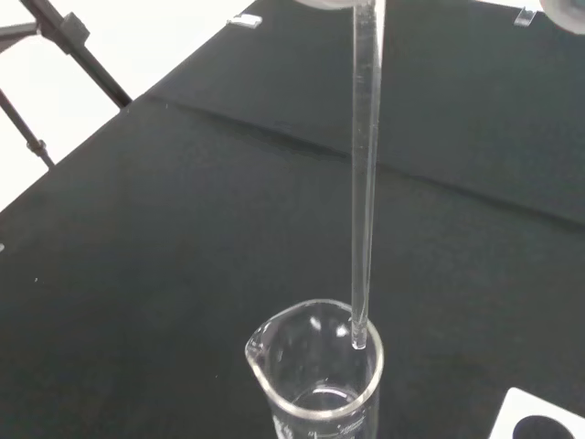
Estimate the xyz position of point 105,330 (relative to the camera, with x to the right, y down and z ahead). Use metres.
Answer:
(-0.147, 0.086, 0.437)

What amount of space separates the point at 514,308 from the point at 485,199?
0.113 meters

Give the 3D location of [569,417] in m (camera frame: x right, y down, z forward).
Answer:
(0.135, 0.097, 0.277)

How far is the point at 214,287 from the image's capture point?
45.6cm

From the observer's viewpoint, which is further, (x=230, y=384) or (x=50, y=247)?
(x=50, y=247)

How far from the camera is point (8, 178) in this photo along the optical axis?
1.067 meters

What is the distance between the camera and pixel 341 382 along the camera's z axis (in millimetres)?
357

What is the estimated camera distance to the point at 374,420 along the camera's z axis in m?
0.329

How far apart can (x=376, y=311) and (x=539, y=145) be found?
9.68 inches

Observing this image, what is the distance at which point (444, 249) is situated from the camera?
462mm

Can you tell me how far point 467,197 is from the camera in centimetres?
49.9

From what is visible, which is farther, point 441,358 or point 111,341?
point 111,341

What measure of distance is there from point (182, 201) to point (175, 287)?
3.92 inches

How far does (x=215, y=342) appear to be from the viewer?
0.421 metres

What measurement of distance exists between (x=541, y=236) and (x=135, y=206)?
36.0 cm

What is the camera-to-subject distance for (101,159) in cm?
58.0

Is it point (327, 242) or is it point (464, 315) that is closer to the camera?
point (464, 315)
